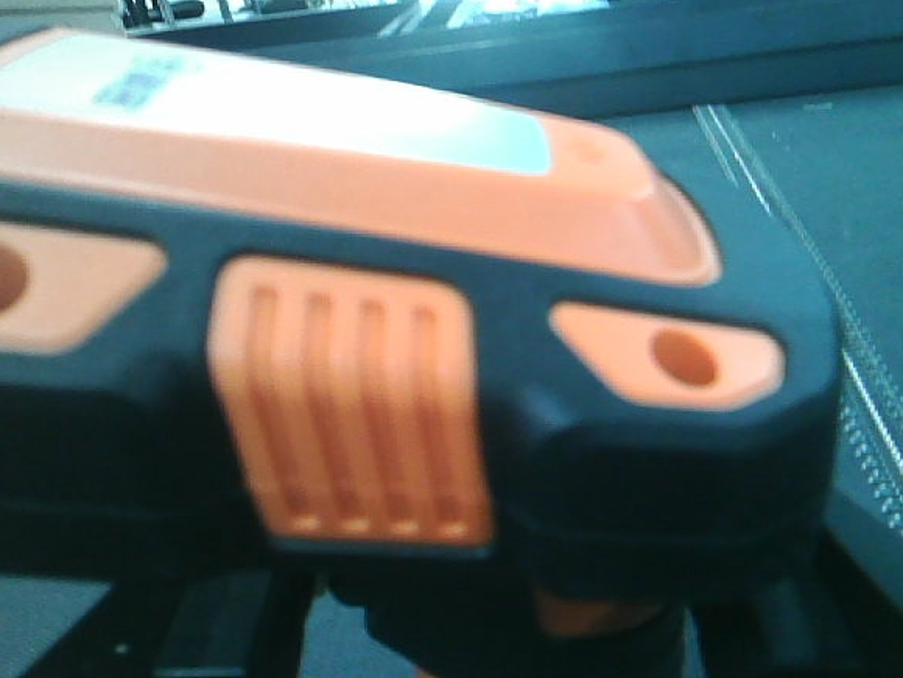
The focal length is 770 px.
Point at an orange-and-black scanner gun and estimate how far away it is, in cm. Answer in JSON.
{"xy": [407, 342], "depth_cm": 6.0}
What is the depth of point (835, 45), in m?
0.651
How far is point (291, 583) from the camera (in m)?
0.091
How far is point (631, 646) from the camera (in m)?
0.074
